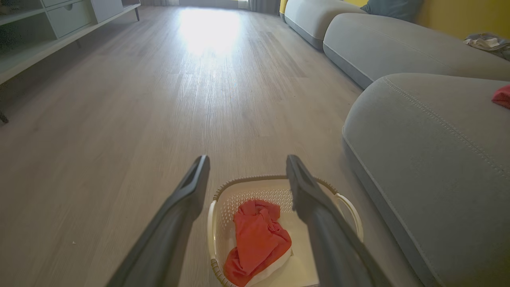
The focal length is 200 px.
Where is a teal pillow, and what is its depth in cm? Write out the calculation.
Position in the image: (390, 10)
Edges: (365, 11), (418, 11)
Apparent size = 418 - 365 = 53 px
True size ≈ 35.7 cm
Distance = focal length × true size / apparent size = 200 × 35.7 / 53 = 134.7 cm
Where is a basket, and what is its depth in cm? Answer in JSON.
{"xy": [266, 187], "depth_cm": 48.8}
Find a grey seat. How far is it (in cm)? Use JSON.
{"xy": [425, 136], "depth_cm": 40.2}
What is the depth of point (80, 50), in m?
1.270
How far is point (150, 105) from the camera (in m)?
0.878
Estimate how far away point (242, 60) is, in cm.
137.0
